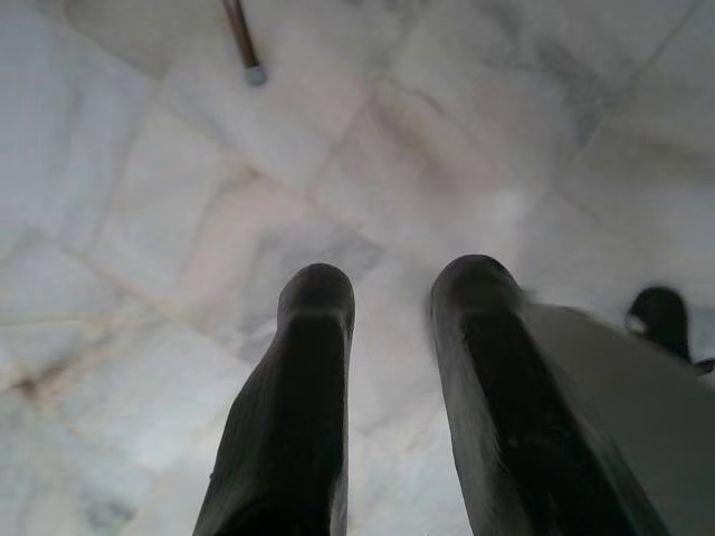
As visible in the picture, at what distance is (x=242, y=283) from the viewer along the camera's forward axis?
0.599 metres

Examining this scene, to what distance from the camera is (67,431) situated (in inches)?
25.05

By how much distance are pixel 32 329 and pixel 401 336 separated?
1.682 feet

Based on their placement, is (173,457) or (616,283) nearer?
(616,283)

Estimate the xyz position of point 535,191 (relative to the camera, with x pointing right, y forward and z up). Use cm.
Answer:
(21.7, 56.5, 9.4)

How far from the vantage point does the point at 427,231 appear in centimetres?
57.6

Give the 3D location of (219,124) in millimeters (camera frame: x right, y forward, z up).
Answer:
(-183, 587, 185)

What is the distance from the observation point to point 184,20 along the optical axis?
0.580 meters

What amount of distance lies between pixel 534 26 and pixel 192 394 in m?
0.646

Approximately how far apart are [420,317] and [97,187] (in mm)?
463

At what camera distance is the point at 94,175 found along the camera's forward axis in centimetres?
60.6

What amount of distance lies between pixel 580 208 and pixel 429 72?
0.828 ft

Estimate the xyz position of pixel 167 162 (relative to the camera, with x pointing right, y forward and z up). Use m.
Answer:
(-0.255, 0.596, 0.138)

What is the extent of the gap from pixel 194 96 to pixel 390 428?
0.501 metres

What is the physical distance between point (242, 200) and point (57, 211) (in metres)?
0.261

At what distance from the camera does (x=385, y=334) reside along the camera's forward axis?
0.587 meters

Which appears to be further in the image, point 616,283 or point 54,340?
point 54,340

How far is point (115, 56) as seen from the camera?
1.939 ft

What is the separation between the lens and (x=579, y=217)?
56.3 cm

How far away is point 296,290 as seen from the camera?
0.289ft
